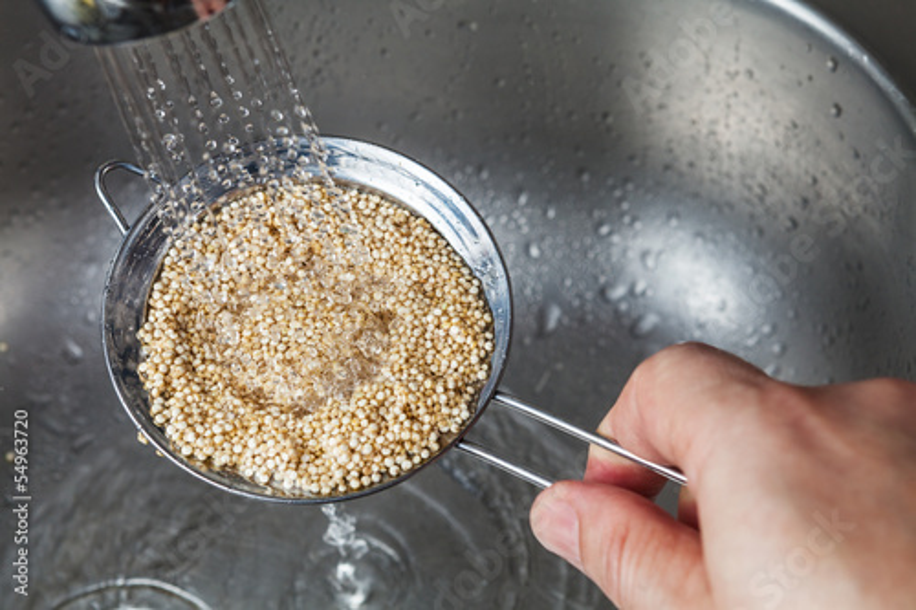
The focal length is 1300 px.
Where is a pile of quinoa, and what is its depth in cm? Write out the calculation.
Location: (314, 341)
Endpoints: (141, 341), (490, 337)
Size in pixels = sqrt((490 - 141)**2 + (341 - 337)**2) = 349 px
True size ~ 9.9 cm
Distance = focal length * true size / size in pixels = 1300 * 9.9 / 349 = 36.9 cm
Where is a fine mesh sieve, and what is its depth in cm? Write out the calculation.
Location: (365, 176)
Endpoints: (107, 286), (684, 479)
Size in pixels = sqrt((684 - 107)**2 + (479 - 286)**2) = 608 px
True size ~ 18.1 cm
Distance = focal length * true size / size in pixels = 1300 * 18.1 / 608 = 38.7 cm
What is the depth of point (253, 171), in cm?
40.1
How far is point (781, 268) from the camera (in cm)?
44.7
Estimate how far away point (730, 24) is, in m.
0.427
